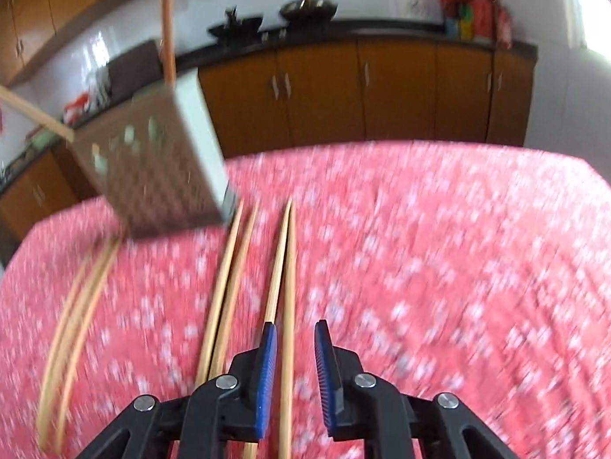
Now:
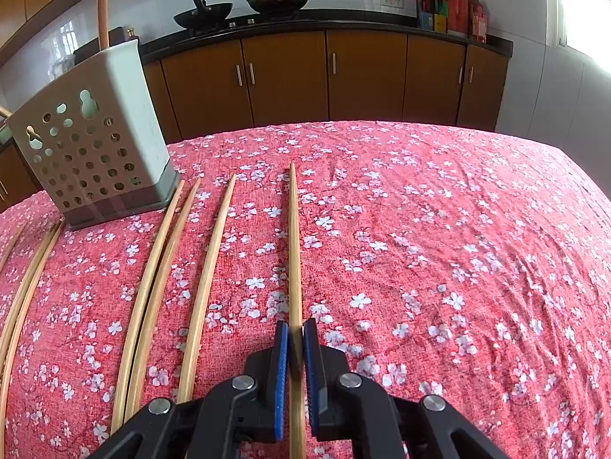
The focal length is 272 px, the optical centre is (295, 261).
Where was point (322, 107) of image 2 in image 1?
[358, 118]
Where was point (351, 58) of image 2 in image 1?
[383, 68]
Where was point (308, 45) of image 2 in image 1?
[340, 56]
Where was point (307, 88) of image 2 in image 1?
[342, 98]
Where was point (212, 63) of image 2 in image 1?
[248, 74]
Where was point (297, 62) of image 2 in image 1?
[331, 73]
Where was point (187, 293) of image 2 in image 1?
[257, 303]
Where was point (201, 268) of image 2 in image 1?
[268, 282]
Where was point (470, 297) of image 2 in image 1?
[488, 308]
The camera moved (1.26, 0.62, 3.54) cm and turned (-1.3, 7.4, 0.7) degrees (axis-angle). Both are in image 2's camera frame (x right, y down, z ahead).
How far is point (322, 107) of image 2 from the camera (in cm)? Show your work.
Same point in image 1: (358, 118)
Lens distortion: too large to triangulate
Depth ≈ 119.0 cm
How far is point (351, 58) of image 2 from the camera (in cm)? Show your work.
Same point in image 1: (383, 68)
Lens distortion: too large to triangulate
Depth ≈ 99.3 cm
